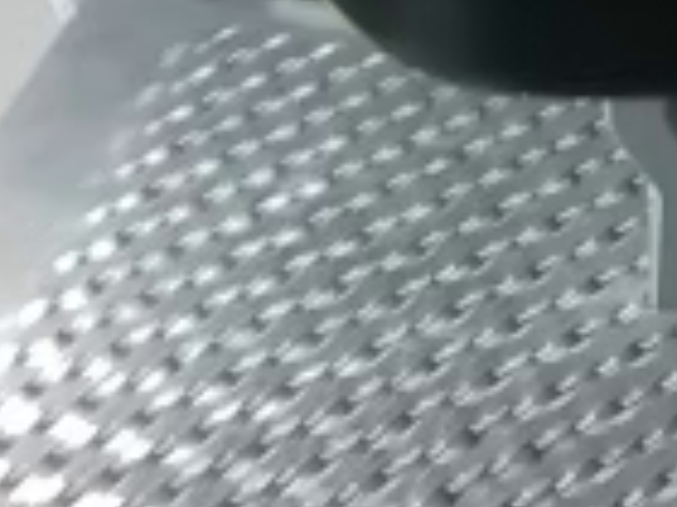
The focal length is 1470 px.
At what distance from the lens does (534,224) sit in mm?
466

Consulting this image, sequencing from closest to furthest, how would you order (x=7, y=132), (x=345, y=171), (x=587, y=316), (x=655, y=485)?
(x=655, y=485) → (x=587, y=316) → (x=345, y=171) → (x=7, y=132)

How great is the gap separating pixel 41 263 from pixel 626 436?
0.681ft

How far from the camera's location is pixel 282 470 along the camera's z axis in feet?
1.442

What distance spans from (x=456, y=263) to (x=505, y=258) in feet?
0.051

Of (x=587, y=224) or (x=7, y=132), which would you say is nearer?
(x=587, y=224)

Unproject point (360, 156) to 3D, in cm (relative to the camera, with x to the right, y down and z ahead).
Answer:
(0.7, -3.3, 50.1)

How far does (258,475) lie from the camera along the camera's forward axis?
0.441m

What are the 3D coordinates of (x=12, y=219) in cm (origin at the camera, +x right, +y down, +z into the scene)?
(-10.8, -1.2, 52.4)

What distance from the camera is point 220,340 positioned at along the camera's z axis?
47.3 cm

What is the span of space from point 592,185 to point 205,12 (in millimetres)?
173

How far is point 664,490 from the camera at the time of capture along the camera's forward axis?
0.402 m

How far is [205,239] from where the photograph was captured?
0.498 meters

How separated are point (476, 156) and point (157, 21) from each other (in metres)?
0.144

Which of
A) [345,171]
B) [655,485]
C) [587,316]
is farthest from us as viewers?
[345,171]

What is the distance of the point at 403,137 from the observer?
0.501 metres

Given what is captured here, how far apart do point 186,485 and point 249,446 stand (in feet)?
0.068

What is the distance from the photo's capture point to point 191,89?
1.768ft

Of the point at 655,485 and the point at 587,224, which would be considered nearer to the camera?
the point at 655,485

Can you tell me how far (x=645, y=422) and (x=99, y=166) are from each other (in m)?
0.217

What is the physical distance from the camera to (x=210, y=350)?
18.58 inches

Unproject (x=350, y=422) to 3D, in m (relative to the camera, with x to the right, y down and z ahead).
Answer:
(0.004, 0.050, 0.443)
